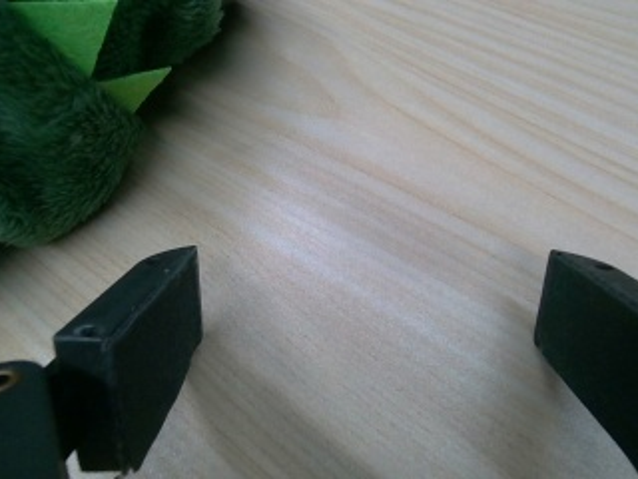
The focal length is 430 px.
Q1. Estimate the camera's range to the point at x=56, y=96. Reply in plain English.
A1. Along the camera's viewing axis, the point at x=56, y=96 is 9.4 centimetres out.

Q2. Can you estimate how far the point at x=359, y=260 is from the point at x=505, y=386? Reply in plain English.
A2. Straight-line distance, the point at x=505, y=386 to the point at x=359, y=260: 4.5 centimetres.

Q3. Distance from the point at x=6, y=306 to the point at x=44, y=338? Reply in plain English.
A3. In the real scene, the point at x=44, y=338 and the point at x=6, y=306 are separated by 1.4 centimetres, point to point.

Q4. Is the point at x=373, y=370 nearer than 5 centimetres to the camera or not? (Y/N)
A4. N

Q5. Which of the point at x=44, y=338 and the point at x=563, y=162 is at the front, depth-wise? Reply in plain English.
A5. Checking the point at x=44, y=338 against the point at x=563, y=162, the one with less depth is the point at x=44, y=338.

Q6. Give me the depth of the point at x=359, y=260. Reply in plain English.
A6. The point at x=359, y=260 lies at roughly 11.3 centimetres from the camera.

